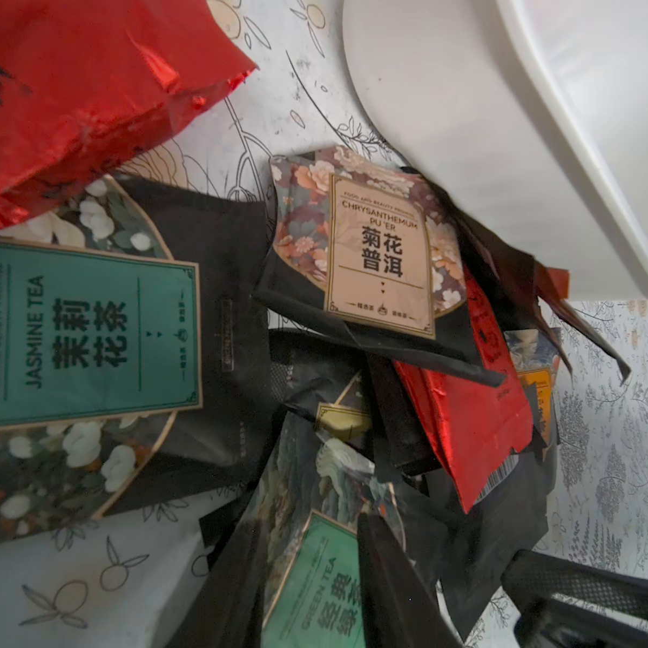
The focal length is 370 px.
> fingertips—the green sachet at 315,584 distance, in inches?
1.0
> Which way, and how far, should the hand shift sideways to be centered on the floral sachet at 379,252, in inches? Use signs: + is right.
+0.9
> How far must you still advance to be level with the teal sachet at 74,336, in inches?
0.4
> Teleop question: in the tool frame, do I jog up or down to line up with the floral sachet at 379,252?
up
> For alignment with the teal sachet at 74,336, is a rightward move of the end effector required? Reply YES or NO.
NO.
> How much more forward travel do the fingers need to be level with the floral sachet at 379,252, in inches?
2.0
